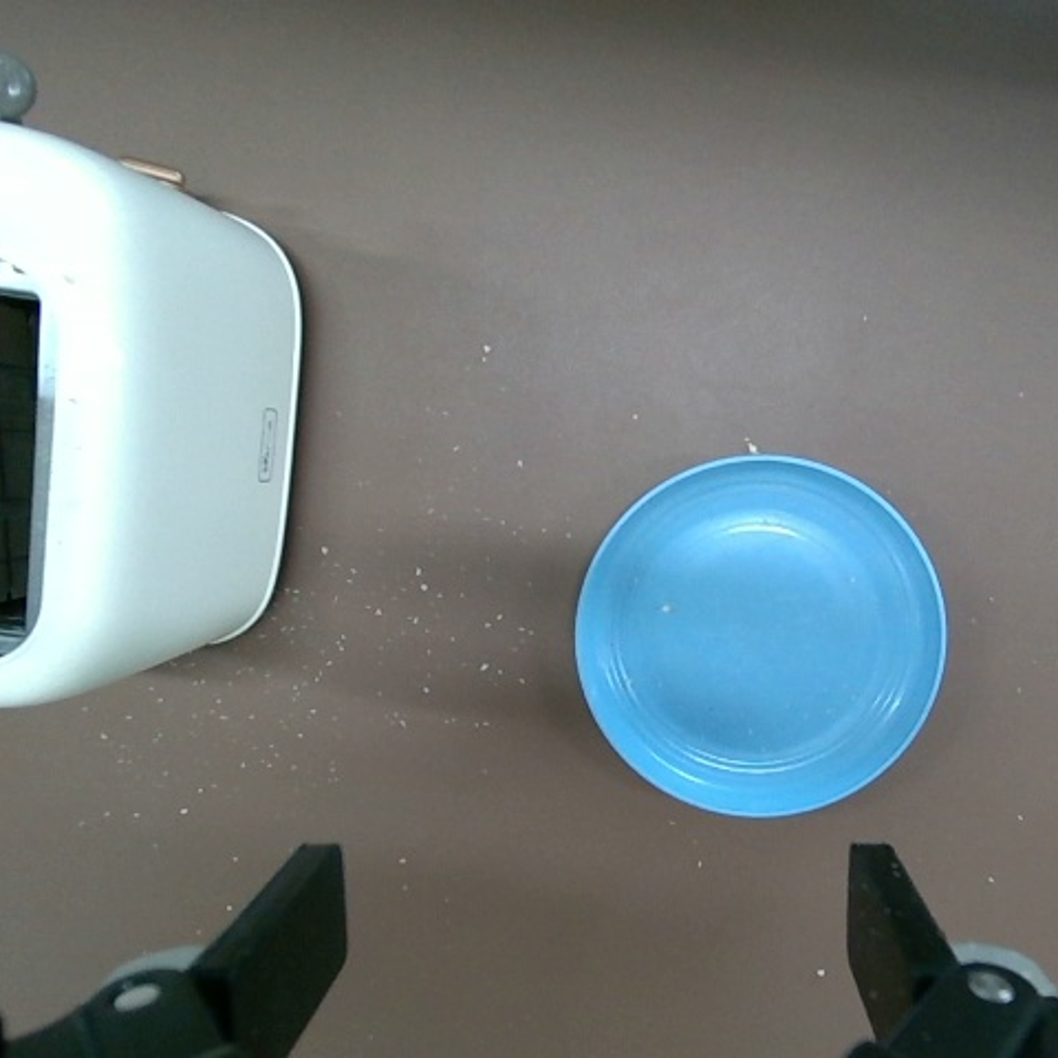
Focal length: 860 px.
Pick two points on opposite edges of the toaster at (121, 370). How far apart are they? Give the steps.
Physical size ~ 20.6 cm
Opposite edges: (121, 164), (121, 677)
Size in the image = 677 - 164 = 513 px
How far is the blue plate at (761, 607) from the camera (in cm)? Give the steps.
Physical size ~ 19.9 cm
Opposite edges: (576, 637), (944, 637)
Size in the image = 944 - 576 = 368 px
Depth = focal length * physical size / size in the image = 860 * 19.9 / 368 = 46.5 cm
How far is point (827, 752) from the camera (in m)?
0.477
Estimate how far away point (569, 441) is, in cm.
47.4
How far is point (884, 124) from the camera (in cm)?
45.3
